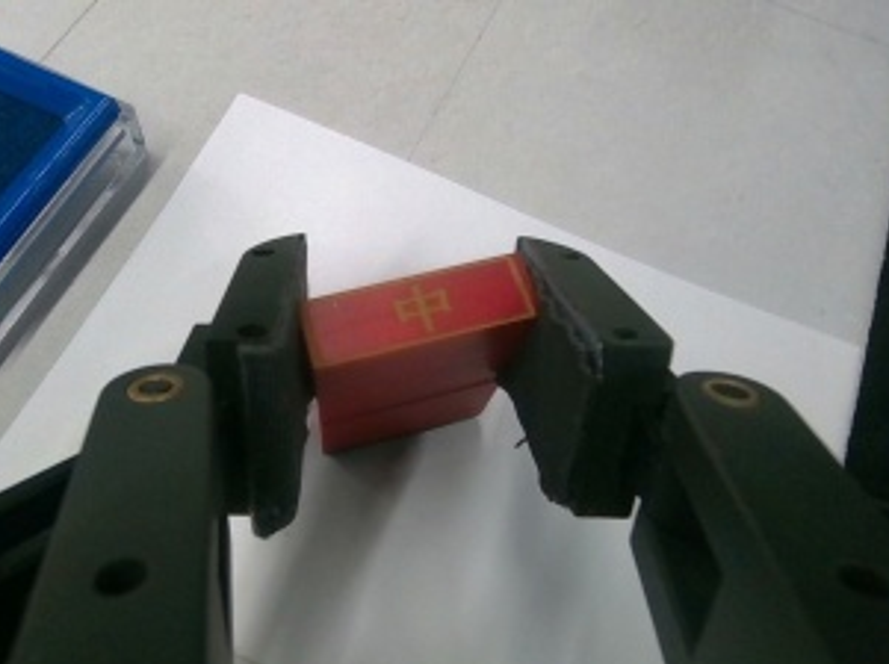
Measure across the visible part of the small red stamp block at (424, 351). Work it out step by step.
Physical size ~ 3.0 cm
Edges: (313, 378), (528, 327)
Size in the image = sqrt((528 - 313)**2 + (378 - 327)**2) = 221 px
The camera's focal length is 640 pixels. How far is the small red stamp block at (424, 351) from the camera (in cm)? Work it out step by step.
Distance from the camera = focal length * physical size / size in the image = 640 * 3.0 / 221 = 8.7 cm
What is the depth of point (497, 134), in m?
0.154
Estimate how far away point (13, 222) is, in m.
0.122
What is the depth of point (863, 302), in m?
0.143
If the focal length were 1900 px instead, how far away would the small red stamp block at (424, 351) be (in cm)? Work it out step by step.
Distance from the camera = focal length * physical size / size in the image = 1900 * 3.0 / 221 = 25.8 cm
